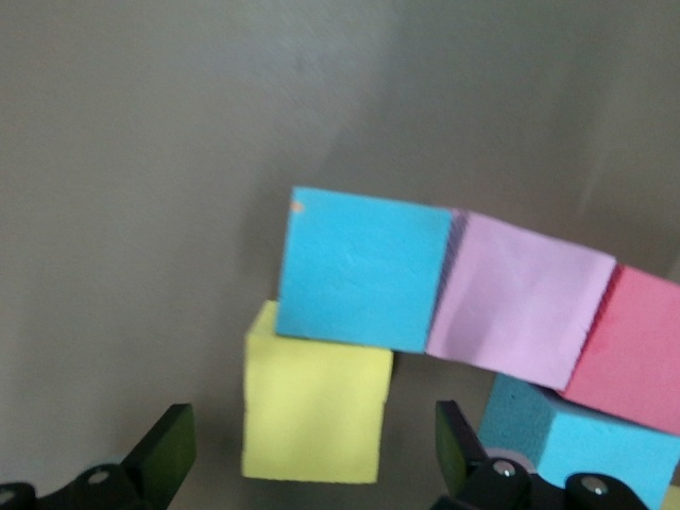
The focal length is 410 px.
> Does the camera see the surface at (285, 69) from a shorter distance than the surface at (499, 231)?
Nope
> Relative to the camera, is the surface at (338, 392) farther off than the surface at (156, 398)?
Nope
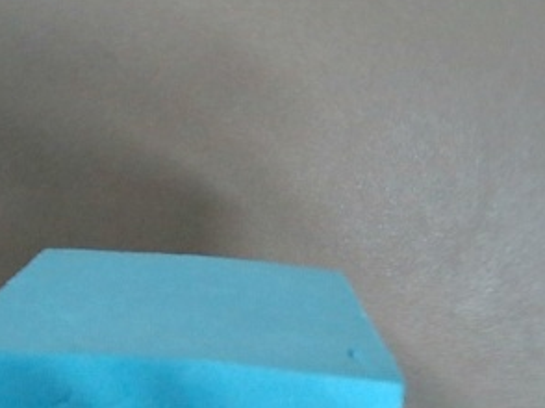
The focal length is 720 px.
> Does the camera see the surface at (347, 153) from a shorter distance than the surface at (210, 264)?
Nope
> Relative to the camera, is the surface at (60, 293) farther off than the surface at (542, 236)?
Nope
